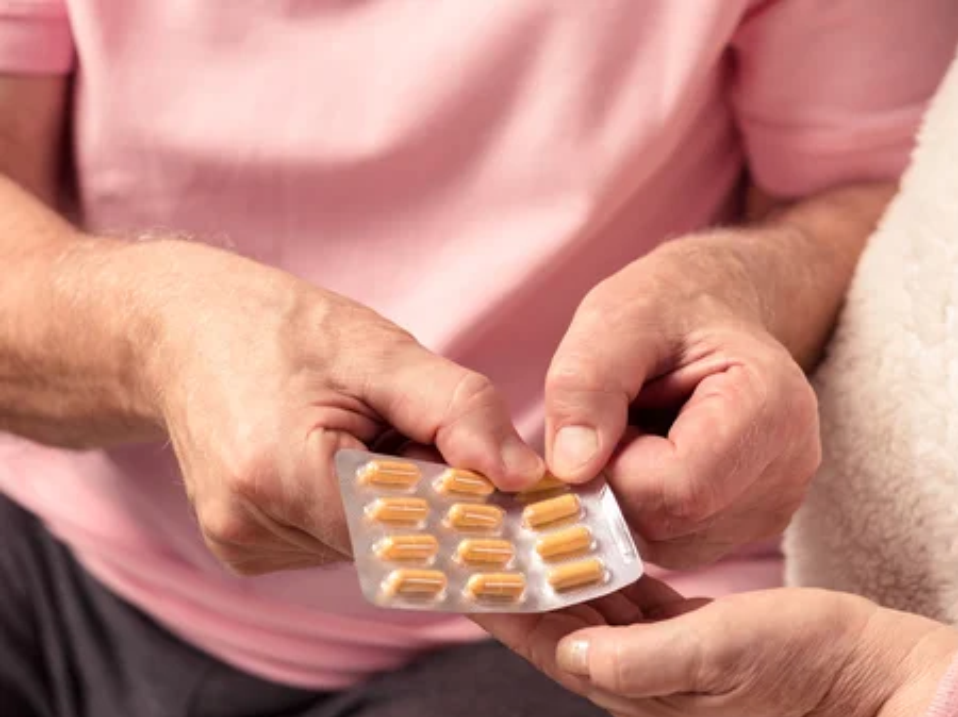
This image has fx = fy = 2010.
Tell me the distance between the blister pack of pills @ (480, 539) and the spot at (486, 354).
198 millimetres
How far does the spot at (473, 405) sit from the spot at (469, 273)?
173 millimetres
Does the blister pack of pills or the spot at (469, 273) sit farther from the camera?
the spot at (469, 273)
What's the distance from my viewpoint to the spot at (486, 354)?
853 millimetres
How much distance separates the camera from the spot at (473, 405)?
671 millimetres
quick q: the spot at (179, 330) under 1000 millimetres from the cam?
yes
